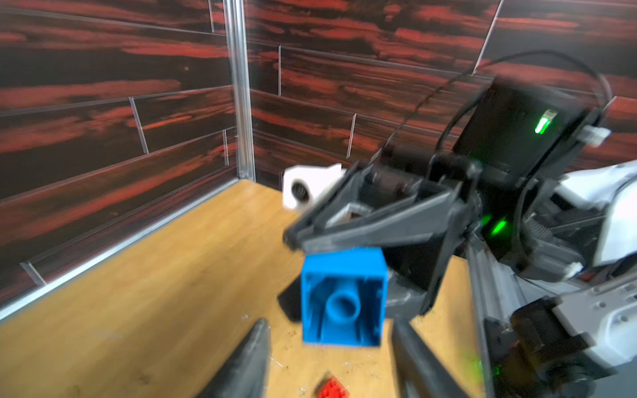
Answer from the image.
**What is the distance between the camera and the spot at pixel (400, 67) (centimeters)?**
49.3

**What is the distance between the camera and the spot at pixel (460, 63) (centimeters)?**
45.3

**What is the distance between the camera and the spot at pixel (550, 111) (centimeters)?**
13.9

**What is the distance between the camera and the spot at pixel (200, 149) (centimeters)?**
60.8

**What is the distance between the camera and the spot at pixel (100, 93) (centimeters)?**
38.6

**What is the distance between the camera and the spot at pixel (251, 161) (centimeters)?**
75.5

